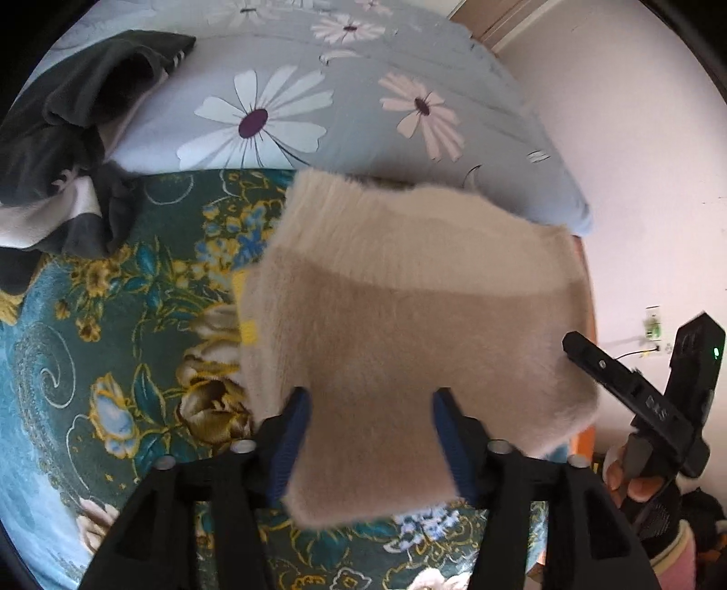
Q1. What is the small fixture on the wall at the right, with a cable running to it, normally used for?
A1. Plugging in electrical devices

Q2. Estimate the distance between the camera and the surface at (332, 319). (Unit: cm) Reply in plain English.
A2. Roughly 14.8cm.

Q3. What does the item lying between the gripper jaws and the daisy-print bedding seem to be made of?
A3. Soft, fuzzy fabric

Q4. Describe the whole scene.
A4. A fuzzy two-tone beige garment lies spread out on a bed with a dark green floral cover, with black gripper jaws in front of it. Grey-blue bedding with a daisy print is at the top, and a dark grey and white piece of clothing lies on the left. On the right, a hand holds a black device near a pale wall.

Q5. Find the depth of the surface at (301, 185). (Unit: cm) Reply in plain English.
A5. It's 15.1cm away.

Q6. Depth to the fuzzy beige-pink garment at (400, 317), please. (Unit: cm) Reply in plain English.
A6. It's 16.3cm away.

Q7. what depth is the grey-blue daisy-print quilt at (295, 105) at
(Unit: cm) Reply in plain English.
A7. Somewhere near 26.2cm.

